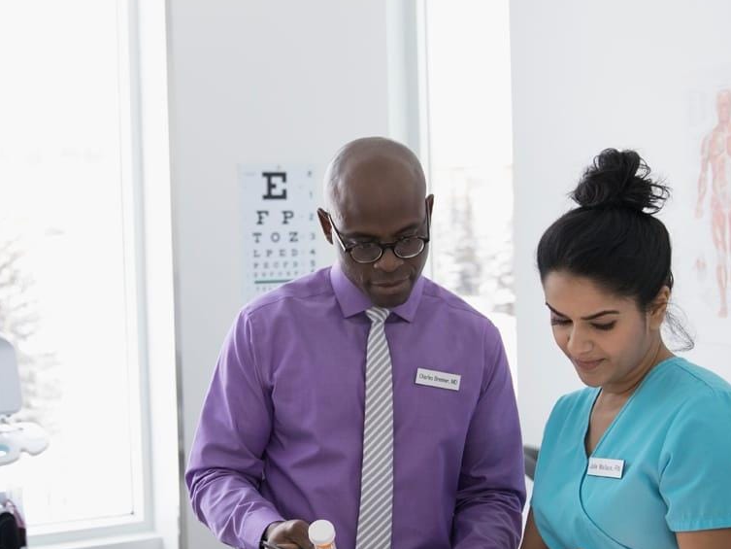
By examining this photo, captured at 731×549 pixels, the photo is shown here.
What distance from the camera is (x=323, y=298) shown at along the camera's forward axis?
6.05 ft

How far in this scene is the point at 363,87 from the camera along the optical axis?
3.96 meters

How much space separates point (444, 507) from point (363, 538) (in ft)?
0.51

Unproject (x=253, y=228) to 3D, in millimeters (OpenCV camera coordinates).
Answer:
(-385, -157, 3795)

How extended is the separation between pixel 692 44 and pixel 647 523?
6.06 feet

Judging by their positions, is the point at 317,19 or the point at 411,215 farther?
the point at 317,19

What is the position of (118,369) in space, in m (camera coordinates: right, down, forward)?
(-0.90, 0.35, 4.02)

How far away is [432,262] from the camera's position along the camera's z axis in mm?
4243

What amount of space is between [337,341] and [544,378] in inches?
74.9

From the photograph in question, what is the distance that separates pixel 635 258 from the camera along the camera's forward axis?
1.52 metres

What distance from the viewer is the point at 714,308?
292cm

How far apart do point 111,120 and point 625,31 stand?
6.11ft

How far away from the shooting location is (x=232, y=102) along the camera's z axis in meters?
3.75

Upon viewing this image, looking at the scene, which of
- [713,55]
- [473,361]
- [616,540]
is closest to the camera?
[616,540]

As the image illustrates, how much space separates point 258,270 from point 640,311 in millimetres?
2380

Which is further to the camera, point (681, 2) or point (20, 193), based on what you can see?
point (20, 193)

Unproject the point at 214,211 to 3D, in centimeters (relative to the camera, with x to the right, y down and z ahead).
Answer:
(-51, -21, 373)

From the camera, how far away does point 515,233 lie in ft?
12.1

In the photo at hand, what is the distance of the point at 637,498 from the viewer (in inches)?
57.5

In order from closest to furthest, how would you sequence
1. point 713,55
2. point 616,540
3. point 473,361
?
point 616,540
point 473,361
point 713,55

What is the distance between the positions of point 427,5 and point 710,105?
64.5 inches

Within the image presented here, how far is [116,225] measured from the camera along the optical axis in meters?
4.02

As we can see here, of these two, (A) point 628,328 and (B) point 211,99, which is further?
(B) point 211,99
